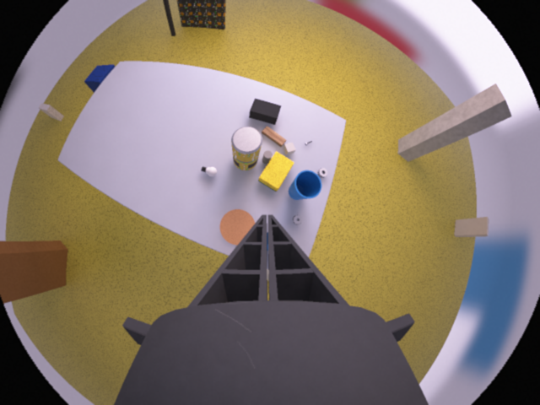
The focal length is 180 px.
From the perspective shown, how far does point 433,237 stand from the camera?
1527 millimetres

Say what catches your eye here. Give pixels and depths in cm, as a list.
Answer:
- cylinder (267, 157): 43.5 cm
- bulb (209, 171): 42.7 cm
- coaster (235, 225): 44.0 cm
- block (288, 148): 46.7 cm
- gear (299, 221): 46.2 cm
- can (245, 148): 34.7 cm

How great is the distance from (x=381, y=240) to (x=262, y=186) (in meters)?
1.433

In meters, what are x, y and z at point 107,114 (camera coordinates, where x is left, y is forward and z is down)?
(0.616, 0.410, -0.334)

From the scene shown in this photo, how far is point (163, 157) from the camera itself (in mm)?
433

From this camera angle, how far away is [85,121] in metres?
0.386

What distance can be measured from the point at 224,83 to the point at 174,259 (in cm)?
113.5

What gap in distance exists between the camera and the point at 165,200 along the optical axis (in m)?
0.421

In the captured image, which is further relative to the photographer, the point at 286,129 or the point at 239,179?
the point at 286,129

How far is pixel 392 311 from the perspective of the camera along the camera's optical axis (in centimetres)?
131.5

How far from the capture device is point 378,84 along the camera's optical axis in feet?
5.546

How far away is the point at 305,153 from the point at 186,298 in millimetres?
1246

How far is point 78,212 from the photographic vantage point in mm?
957

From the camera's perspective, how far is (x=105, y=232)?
39.59 inches

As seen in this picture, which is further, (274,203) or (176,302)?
(176,302)

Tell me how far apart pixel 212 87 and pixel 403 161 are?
1.999 meters

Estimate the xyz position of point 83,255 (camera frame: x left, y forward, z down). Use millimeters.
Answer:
(1698, 920, 481)

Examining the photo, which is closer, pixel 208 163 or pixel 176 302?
pixel 208 163
